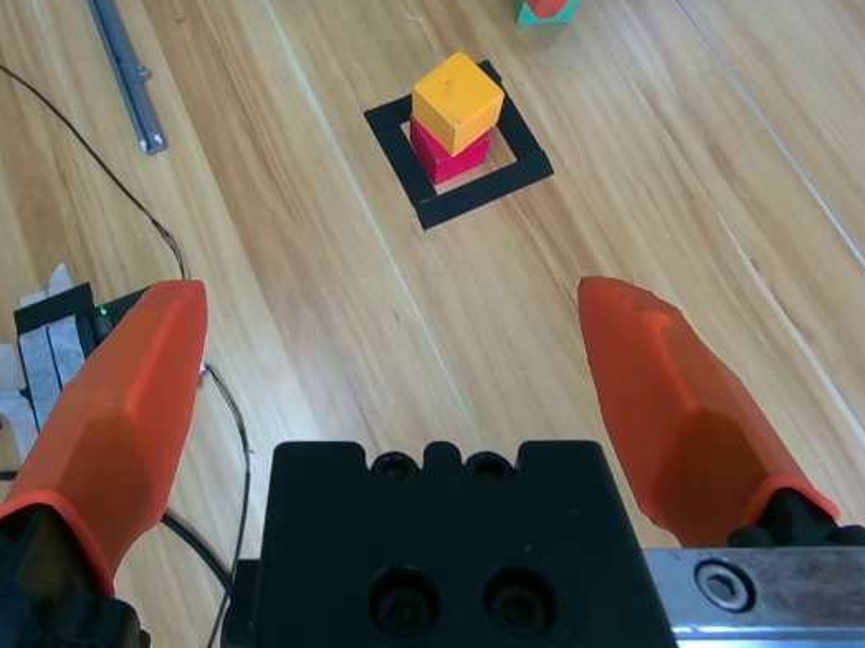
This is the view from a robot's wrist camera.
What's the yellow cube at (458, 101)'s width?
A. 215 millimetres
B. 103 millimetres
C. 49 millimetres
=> C.
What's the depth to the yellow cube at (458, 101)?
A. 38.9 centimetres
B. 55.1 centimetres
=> A.
